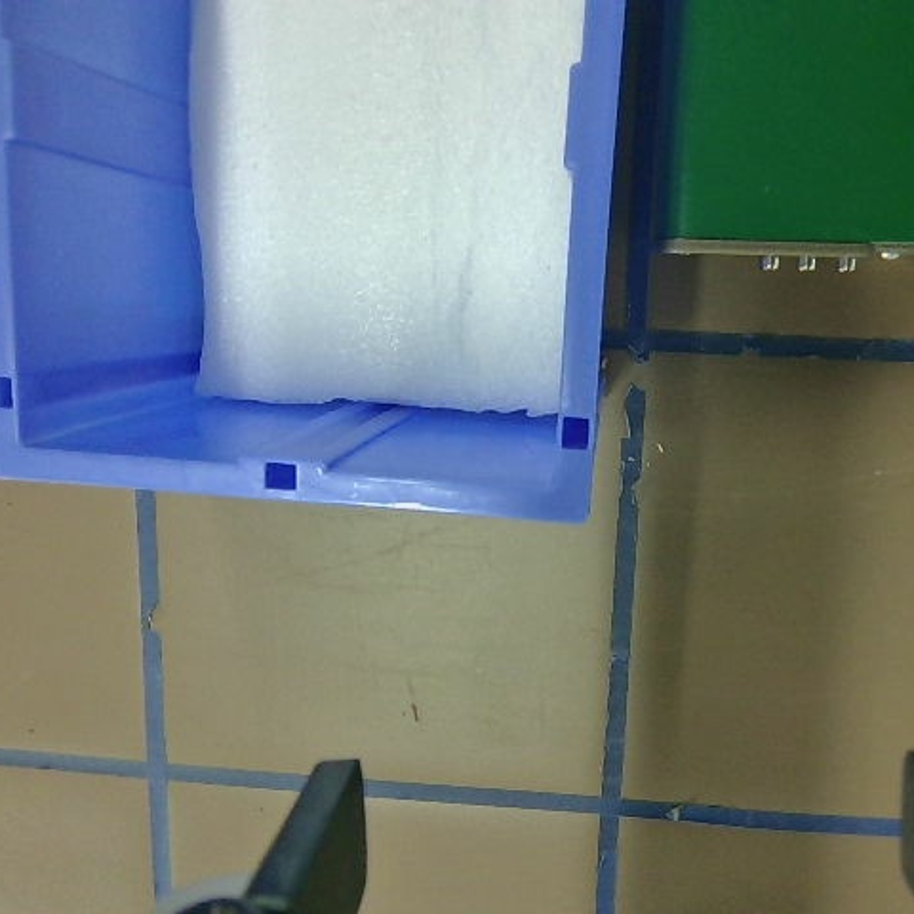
Seen from the wrist camera, the white foam at [381, 179] sits off the gripper axis vertically, at 15.5 centimetres up.
To be in line with the white foam at [381, 179], the fingertips should slide 8.9 centimetres left.
Looking down the gripper's axis, the fingertips are behind the white foam at [381, 179] by 23.9 centimetres.
